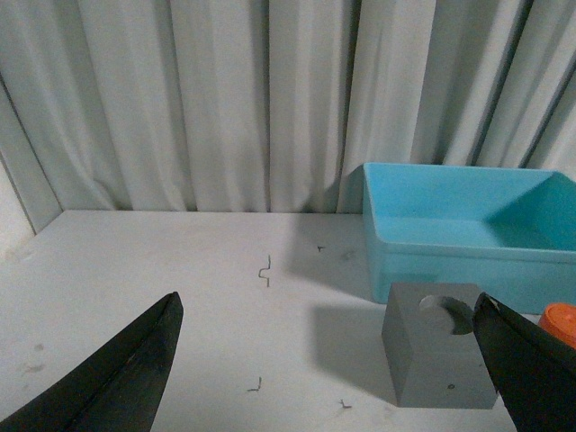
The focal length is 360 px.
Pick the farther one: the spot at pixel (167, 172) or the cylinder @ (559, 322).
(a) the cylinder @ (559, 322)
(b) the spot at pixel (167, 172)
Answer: (b)
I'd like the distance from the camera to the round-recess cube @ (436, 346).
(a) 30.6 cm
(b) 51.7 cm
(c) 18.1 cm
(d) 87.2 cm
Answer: (a)
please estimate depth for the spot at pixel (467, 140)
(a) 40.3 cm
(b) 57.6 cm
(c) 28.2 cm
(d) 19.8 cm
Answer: (b)
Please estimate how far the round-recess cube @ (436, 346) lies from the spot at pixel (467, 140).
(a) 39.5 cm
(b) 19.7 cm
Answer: (a)
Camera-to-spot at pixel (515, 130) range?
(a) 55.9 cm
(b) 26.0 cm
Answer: (a)
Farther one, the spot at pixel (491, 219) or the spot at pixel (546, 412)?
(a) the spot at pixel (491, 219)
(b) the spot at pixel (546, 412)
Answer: (a)
